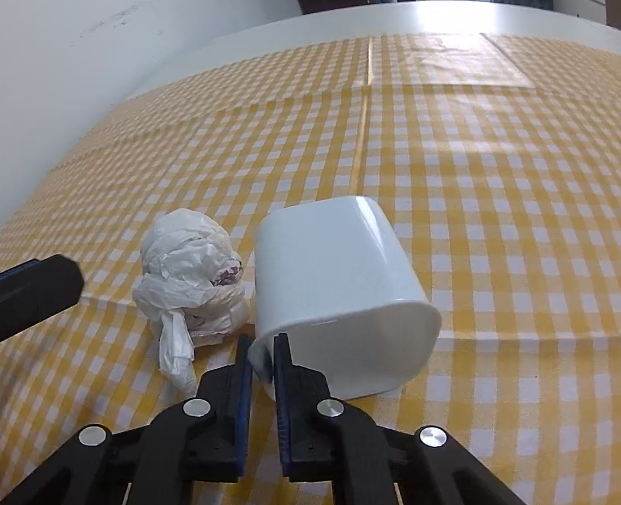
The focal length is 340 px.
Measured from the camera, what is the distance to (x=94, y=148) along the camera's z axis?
0.48 m

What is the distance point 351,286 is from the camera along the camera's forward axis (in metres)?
0.10

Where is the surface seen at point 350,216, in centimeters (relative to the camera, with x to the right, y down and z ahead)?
(1.5, -1.3, 12.5)

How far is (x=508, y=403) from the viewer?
0.376 ft

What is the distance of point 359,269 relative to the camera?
10.5cm

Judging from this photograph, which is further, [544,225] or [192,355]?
[544,225]

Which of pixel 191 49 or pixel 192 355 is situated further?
pixel 191 49

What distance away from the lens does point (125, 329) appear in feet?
0.62

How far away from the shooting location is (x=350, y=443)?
0.207ft

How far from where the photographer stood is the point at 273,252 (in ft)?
0.39

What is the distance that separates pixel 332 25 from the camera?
602 mm

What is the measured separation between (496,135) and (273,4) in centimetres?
182.0

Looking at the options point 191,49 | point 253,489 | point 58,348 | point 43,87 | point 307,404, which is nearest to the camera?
point 307,404

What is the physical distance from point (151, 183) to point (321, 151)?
0.578ft

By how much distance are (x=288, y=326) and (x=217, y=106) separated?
0.40 metres

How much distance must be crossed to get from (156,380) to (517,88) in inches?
16.35

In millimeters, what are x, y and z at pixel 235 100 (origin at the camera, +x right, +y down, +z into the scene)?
(-93, -203, 404)

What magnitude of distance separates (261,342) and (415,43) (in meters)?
0.50

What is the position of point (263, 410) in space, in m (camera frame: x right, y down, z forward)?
(-0.020, 0.072, 0.139)

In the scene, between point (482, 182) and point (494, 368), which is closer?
point (494, 368)

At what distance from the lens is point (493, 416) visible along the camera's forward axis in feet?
0.37

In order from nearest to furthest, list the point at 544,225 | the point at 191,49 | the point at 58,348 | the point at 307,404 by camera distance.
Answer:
the point at 307,404 < the point at 544,225 < the point at 58,348 < the point at 191,49

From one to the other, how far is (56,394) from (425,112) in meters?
0.37
